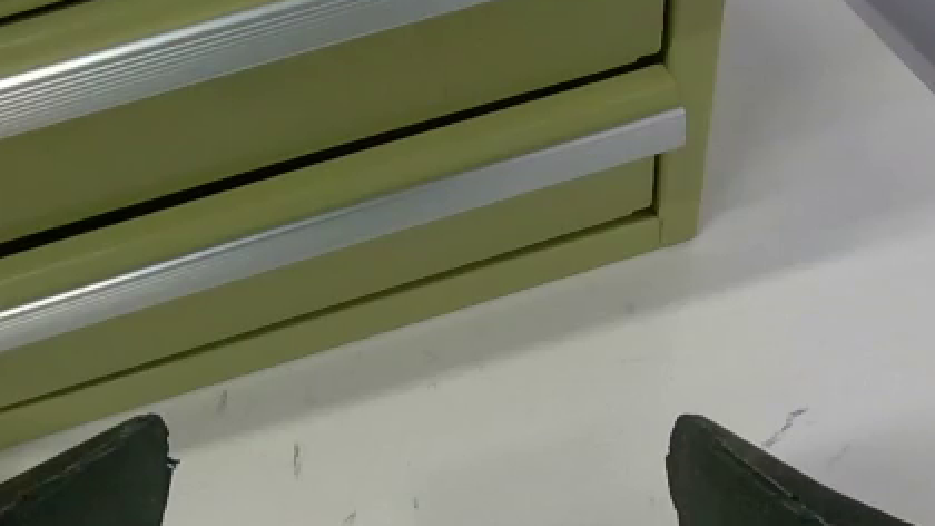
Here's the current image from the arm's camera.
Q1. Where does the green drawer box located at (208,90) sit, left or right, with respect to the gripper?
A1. Left, judging by the image.

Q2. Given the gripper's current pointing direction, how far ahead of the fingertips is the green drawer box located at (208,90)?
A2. I'd say 101 mm.

